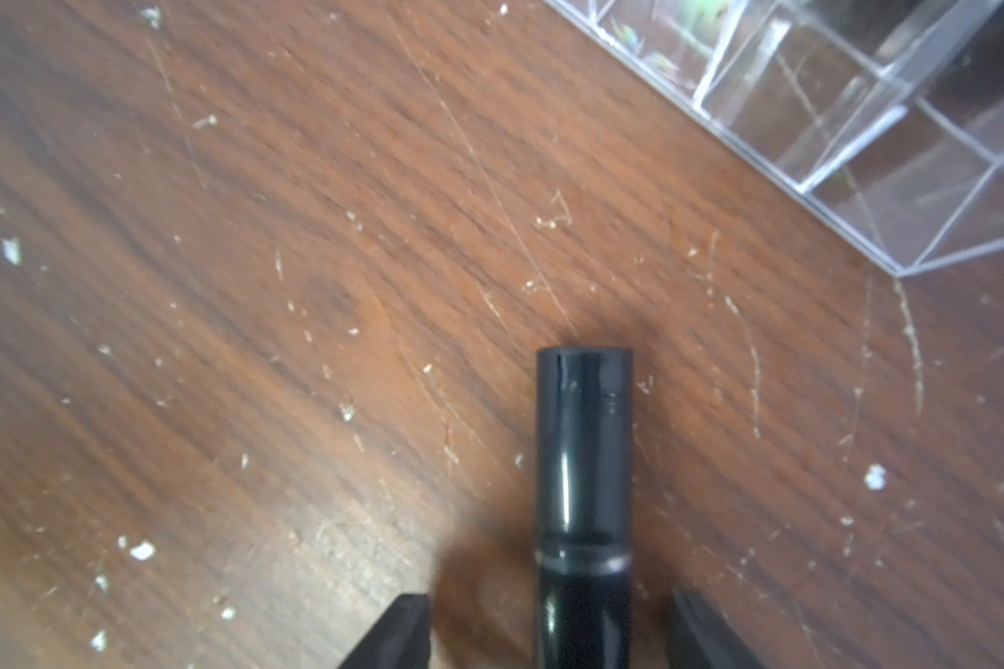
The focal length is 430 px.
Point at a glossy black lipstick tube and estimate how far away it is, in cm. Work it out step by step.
Position in the image: (583, 401)
Edges: (535, 550), (630, 551)
Size in the image = √((630 − 535)² + (551 − 550)²) = 95 px
Actual size ≈ 1.9 cm
Distance = focal length × actual size ÷ size in the image = 430 × 1.9 ÷ 95 = 8.6 cm
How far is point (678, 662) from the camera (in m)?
0.086
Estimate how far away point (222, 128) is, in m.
0.118
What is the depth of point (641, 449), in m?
0.106
